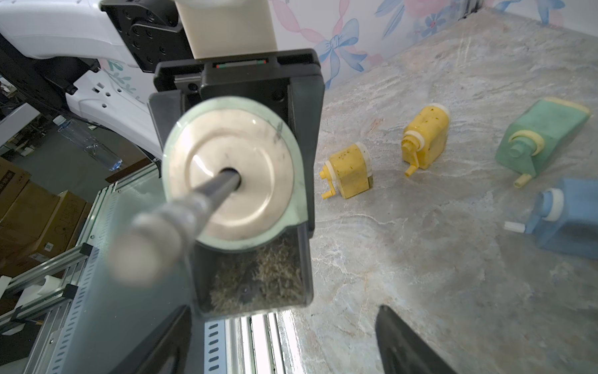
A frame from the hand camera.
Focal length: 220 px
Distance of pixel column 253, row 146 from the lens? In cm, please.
about 8.0 centimetres
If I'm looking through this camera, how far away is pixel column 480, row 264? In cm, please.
about 31.2 centimetres
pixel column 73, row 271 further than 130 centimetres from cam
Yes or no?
no
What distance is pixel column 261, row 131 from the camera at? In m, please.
about 0.080 metres
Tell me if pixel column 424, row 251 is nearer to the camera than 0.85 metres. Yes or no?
yes
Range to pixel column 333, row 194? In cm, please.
about 42.5 centimetres
